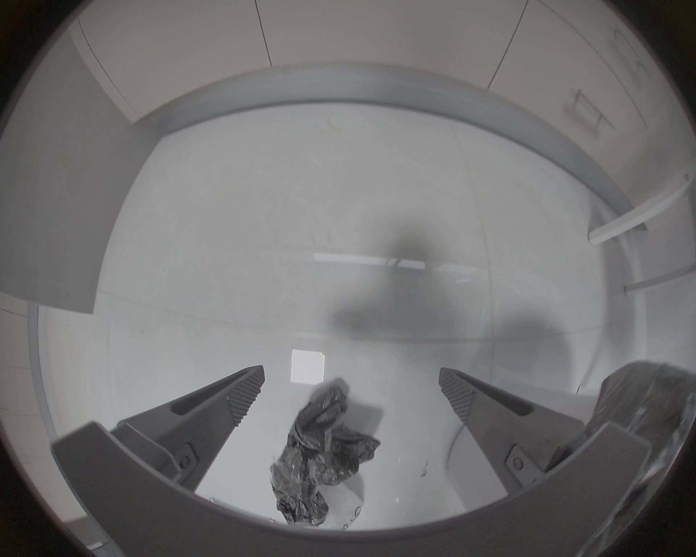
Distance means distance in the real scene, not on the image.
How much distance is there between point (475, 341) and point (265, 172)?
0.39 m

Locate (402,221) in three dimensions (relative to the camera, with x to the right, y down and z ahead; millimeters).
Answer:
(72, -78, 240)

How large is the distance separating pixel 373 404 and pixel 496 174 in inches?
16.98

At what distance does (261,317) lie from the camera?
0.21m

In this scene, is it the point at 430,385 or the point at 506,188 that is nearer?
the point at 430,385

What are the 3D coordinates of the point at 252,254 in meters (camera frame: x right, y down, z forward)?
(-0.125, -0.032, 0.226)

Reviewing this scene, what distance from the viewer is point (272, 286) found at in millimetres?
217

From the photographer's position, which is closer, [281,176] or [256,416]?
[256,416]

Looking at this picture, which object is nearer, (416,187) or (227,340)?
(227,340)

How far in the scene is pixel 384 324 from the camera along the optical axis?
0.685 feet

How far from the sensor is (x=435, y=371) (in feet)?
0.64

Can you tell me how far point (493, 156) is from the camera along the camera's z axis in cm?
28.1

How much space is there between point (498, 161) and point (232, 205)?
50.0 centimetres

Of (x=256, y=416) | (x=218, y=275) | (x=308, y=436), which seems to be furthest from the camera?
(x=218, y=275)

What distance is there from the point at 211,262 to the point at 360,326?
0.711ft

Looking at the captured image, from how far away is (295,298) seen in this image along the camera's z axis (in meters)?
0.21

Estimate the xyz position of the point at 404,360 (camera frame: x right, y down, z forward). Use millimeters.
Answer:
(63, 93, 199)

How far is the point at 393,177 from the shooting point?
0.26 meters

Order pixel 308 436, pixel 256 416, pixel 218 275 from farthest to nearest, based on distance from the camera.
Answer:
pixel 218 275 → pixel 256 416 → pixel 308 436

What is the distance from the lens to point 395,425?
0.591 ft

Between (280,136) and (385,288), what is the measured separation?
323mm

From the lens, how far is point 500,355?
0.649 feet

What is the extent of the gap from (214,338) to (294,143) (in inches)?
12.95
